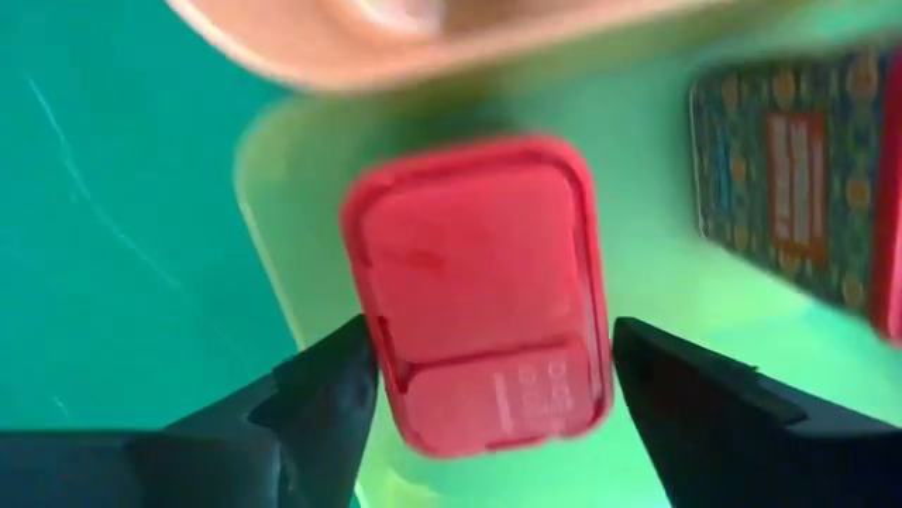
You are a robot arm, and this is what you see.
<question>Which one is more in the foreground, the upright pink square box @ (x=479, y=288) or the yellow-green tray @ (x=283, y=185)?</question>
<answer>the upright pink square box</answer>
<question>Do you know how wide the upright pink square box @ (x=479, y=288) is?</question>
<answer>4.6 cm</answer>
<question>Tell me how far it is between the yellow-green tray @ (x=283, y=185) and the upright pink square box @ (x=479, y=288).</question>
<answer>10.7 cm</answer>
